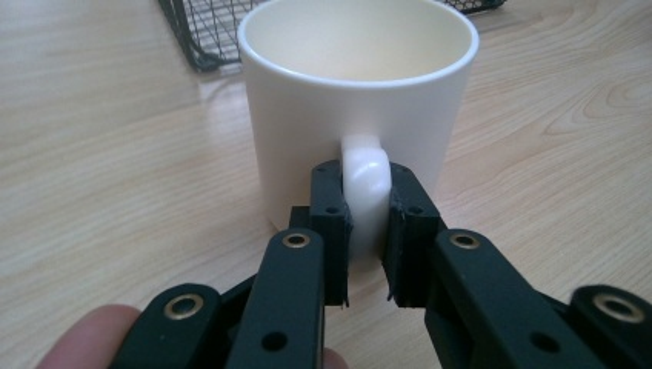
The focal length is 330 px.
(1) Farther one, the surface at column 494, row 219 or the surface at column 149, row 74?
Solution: surface at column 149, row 74
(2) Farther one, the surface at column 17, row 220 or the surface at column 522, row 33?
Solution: surface at column 522, row 33
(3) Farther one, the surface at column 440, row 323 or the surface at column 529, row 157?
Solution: surface at column 529, row 157
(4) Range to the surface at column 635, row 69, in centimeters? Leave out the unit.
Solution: 29.2
